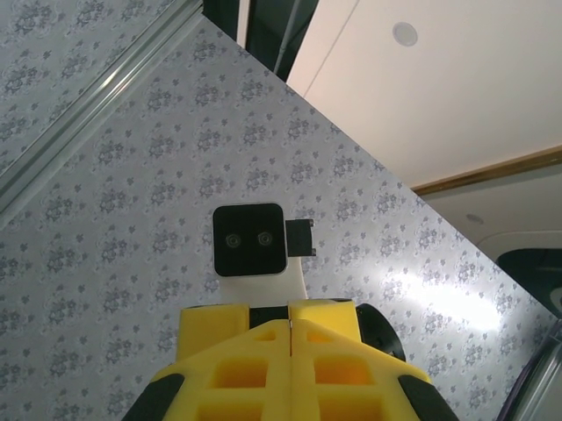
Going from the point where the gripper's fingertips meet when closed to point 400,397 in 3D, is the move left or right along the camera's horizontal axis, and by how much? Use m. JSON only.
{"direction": "right", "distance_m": 0.018}

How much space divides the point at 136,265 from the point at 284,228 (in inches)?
19.32

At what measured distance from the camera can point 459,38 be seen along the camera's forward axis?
1.662 m

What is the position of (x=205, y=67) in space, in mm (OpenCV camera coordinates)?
(-151, -274, 652)

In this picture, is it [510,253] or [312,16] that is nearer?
[312,16]

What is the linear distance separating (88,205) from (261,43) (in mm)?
2780

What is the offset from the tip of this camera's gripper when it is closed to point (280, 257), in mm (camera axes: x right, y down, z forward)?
(-4, -9, 102)

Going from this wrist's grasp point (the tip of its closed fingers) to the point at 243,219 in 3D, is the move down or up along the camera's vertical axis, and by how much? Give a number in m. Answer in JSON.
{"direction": "up", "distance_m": 0.030}

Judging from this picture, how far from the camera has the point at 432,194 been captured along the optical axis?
9.467 feet

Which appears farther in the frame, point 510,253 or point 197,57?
point 510,253

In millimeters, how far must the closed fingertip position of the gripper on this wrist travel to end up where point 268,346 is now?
20

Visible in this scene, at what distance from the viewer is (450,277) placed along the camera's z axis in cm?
71.9

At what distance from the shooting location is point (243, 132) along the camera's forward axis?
0.657 metres

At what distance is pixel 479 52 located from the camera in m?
1.660

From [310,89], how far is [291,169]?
7.441 feet

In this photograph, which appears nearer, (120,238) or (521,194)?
(120,238)

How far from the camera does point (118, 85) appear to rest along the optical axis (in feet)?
1.965

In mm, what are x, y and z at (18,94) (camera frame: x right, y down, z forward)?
(-362, -158, 462)

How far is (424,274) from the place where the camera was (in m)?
0.708

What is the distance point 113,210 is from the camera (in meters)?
0.605

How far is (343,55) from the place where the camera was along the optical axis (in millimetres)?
2221

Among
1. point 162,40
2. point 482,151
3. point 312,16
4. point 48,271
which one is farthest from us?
point 482,151

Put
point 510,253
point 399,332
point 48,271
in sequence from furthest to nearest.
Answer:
1. point 510,253
2. point 399,332
3. point 48,271

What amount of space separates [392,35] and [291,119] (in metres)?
1.533

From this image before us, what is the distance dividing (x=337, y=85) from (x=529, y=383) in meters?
2.196

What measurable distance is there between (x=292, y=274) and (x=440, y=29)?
1.912 metres

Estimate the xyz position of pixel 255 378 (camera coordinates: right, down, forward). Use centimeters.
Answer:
(-0.6, 3.6, 7.3)
